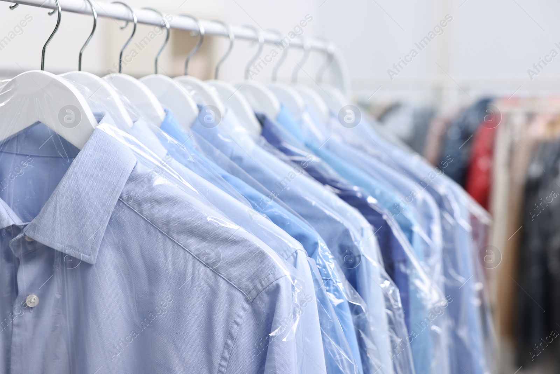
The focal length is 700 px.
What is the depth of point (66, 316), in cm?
92.6
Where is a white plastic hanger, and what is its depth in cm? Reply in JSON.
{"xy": [171, 89], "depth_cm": 110.7}
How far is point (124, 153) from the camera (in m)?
0.892
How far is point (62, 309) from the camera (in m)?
0.925
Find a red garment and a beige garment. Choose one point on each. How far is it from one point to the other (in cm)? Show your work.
Red garment: pixel (481, 163), depth ≈ 204.4 cm
Beige garment: pixel (511, 208), depth ≈ 198.1 cm
Offset in the image plane ≈ 14.5 cm
Depth offset = 204.4 - 198.1 = 6.3 cm
Distance = √(offset in the image plane² + depth offset²) = √(14.5² + 6.3²) = 15.8 cm
